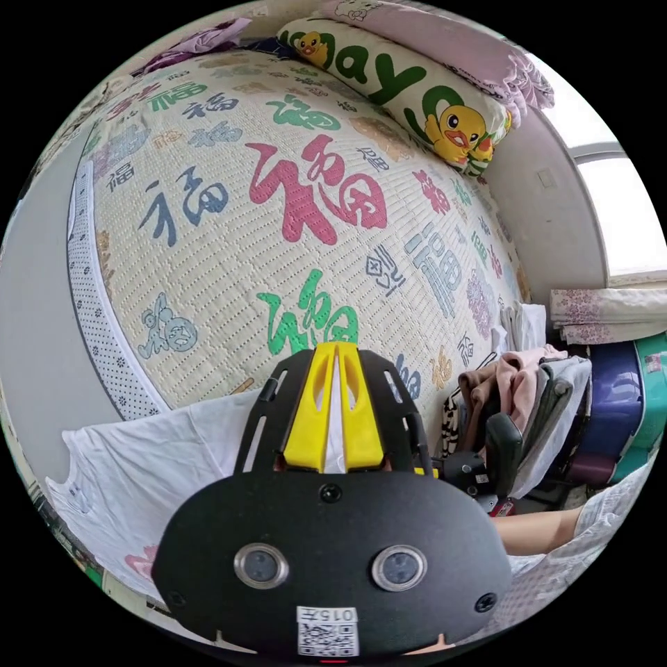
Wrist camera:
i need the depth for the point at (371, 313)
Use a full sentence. The distance from the camera to the point at (371, 313) is 0.260 metres.
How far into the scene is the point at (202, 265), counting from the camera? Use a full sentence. The camera sees the point at (202, 265) at a depth of 0.174 metres.
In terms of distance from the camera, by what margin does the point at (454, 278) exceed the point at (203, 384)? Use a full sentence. Taking the point at (203, 384) as the reference, the point at (454, 278) is farther away by 0.191 metres.
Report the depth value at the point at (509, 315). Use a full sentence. The z-distance from the camera to the point at (509, 315) is 0.491 metres.
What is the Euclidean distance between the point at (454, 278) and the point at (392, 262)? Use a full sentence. Going straight from the point at (454, 278) to the point at (392, 262) covers 0.187 metres.
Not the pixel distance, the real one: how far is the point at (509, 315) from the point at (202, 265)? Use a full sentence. Taking depth into account, the point at (509, 315) and the point at (202, 265) are 0.786 metres apart.
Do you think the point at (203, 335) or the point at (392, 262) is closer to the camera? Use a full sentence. The nearer to the camera, of the point at (203, 335) and the point at (392, 262), is the point at (203, 335).
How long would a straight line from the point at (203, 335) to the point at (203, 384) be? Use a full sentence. The point at (203, 335) and the point at (203, 384) are 0.051 metres apart.
